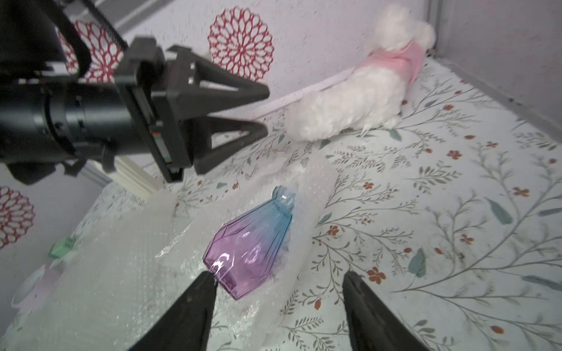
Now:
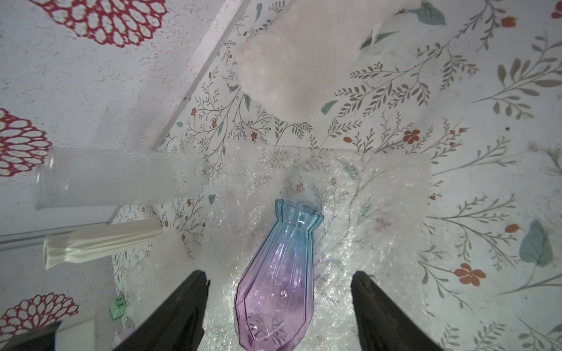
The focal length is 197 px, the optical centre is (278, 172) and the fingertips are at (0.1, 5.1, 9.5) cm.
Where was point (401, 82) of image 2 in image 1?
[372, 158]
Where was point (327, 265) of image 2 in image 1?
[286, 250]
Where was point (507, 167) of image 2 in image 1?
[413, 215]
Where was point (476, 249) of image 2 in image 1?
[385, 259]
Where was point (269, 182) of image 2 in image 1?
[268, 186]
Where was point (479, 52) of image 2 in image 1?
[413, 158]
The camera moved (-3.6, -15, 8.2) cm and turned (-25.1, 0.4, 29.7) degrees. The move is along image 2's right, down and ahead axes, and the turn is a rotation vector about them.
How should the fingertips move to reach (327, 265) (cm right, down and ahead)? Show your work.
Same point in image 1: (286, 250)
Lens distortion: small
Corrected for the turn = (286, 250) rotated by (25.1, -0.4, -29.7) degrees = (298, 151)
Disparity in y = 151 − 265 = -114 px
Pixels from centre = 151 − 172 = -21 px
Depth = (focal length × move down − pixels from centre × move ahead) ÷ disparity = (197 × (-15) − (-21) × 8.2) ÷ (-114) = (-2955 − (-172.2)) ÷ (-114) = -2782.8 ÷ (-114) = 24.4 cm
Right of the camera ≈ 6.1 cm
Down from the camera ≈ 10.9 cm
From the fingertips = (right, down, depth) − fingertips = (6.1, 10.9, 24.4) − (0.1, 5.1, 9.5) = (6.0, 5.8, 14.9) cm
Between the fingers? no
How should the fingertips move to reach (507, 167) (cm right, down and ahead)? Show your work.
Same point in image 1: (413, 215)
Lens distortion: small
Corrected for the turn = (413, 215) rotated by (25.1, -0.4, -29.7) degrees = (403, 52)
Disparity in y = 52 − 167 = -115 px
Pixels from centre = 52 − 172 = -120 px
Depth = (focal length × move down − pixels from centre × move ahead) ÷ disparity = (197 × (-15) − (-120) × 8.2) ÷ (-115) = (-2955 − (-984)) ÷ (-115) = -1971 ÷ (-115) = 17.1 cm
Right of the camera ≈ 20.1 cm
Down from the camera ≈ -0.4 cm
From the fingertips = (right, down, depth) − fingertips = (20.1, -0.4, 17.1) − (0.1, 5.1, 9.5) = (20.0, -5.5, 7.6) cm
Between the fingers? no
